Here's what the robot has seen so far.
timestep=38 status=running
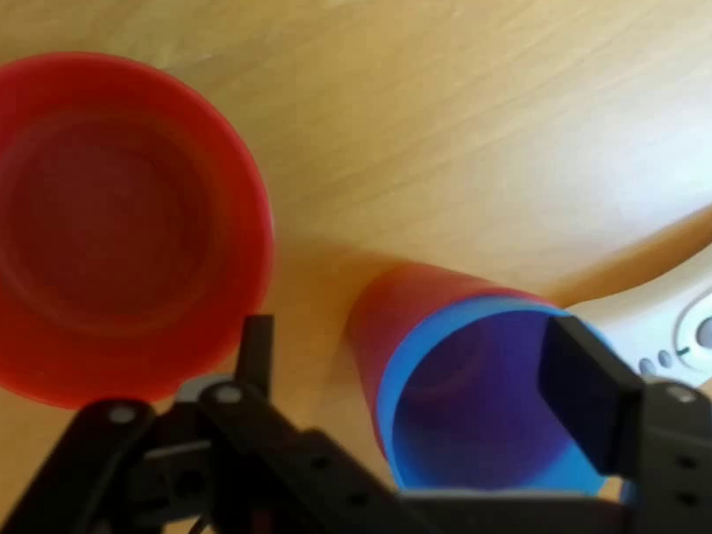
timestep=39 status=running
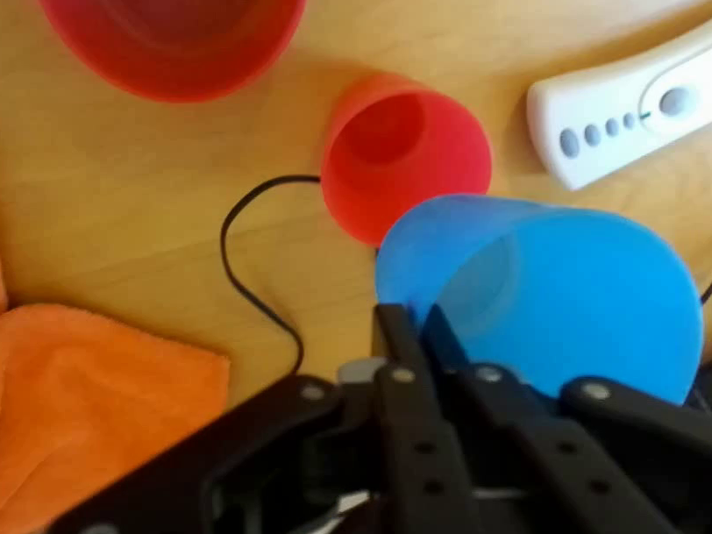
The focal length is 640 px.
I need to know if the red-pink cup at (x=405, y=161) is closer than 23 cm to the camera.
no
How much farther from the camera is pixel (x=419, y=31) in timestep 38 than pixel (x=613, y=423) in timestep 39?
14.8 cm
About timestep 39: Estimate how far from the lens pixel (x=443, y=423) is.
roughly 10.5 cm
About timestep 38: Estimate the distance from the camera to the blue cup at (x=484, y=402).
roughly 26.7 cm
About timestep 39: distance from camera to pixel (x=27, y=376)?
roughly 36.0 cm
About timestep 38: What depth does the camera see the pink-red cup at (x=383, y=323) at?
roughly 23.2 cm
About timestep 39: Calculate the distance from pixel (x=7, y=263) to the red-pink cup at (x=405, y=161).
roughly 25.0 cm
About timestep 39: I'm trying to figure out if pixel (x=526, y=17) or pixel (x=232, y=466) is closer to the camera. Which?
pixel (x=232, y=466)
